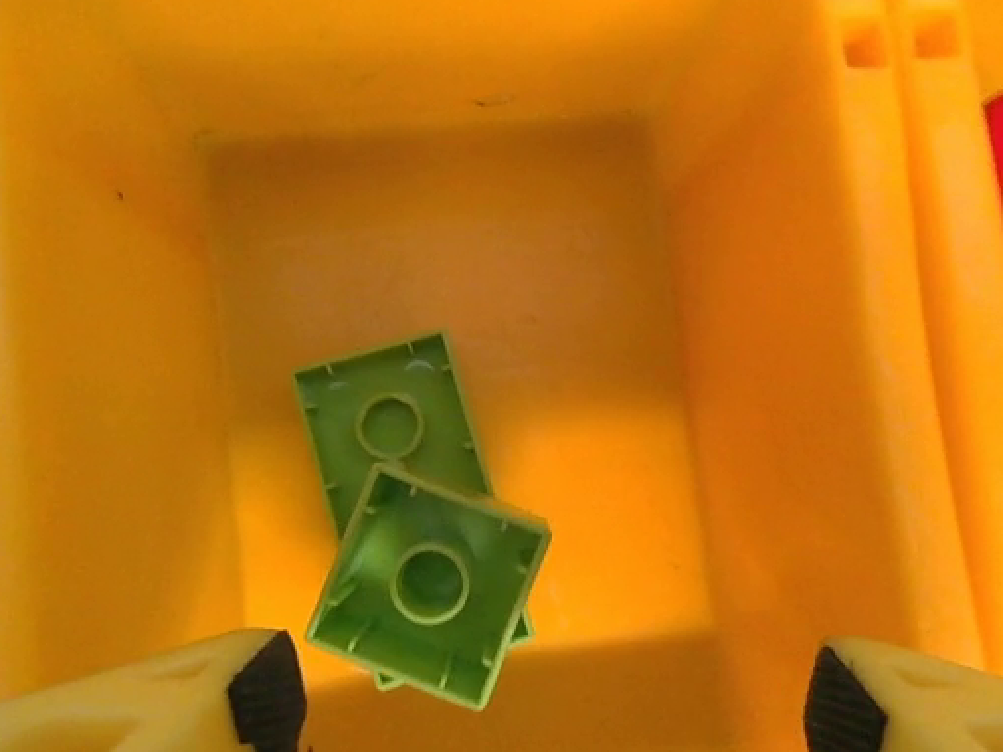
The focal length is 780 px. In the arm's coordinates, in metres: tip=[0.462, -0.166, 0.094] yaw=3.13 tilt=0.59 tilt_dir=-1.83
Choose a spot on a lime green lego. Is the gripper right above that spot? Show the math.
Lime green lego: at (422, 604)
Spot straight below the gripper: (516, 619)
Error right in the picture ≈ -0.015 m
Error up in the picture ≈ 0.002 m
Picture right, in the arm's axes = (cos(yaw), sin(yaw)) = (cos(3.13), sin(3.13)) = (-1.000, 0.012)
Picture up, in the arm's axes = (-sin(yaw), cos(yaw)) = (-0.012, -1.000)
Move = error right × picture right + error up × picture up = -0.015 × (-1.000, 0.012) + 0.002 × (-0.012, -1.000) = (0.015, -0.002) m
Goal = tip + move = (0.462, -0.166) + (0.015, -0.002) = (0.477, -0.168) m
Length of the move = √(0.015² + (-0.002)²) = 0.015 m
Lined up (within 0.02 m)? 0.015 < 0.02, so yes
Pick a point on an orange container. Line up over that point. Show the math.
Orange container: at (659, 153)
Spot straight below the gripper: (516, 619)
Error right in the picture ≈ 0.035 m
Error up in the picture ≈ 0.096 m
Picture right, in the arm's axes = (cos(yaw), sin(yaw)) = (cos(3.13), sin(3.13)) = (-1.000, 0.012)
Picture up, in the arm's axes = (-sin(yaw), cos(yaw)) = (-0.012, -1.000)
Move = error right × picture right + error up × picture up = 0.035 × (-1.000, 0.012) + 0.096 × (-0.012, -1.000) = (-0.036, -0.096) m
Goal = tip + move = (0.462, -0.166) + (-0.036, -0.096) = (0.426, -0.262) m
Length of the move = √((-0.036)² + (-0.096)²) = 0.103 m
Lined up to begin with (within 0.02 m)? 0.103 ≥ 0.02, so no
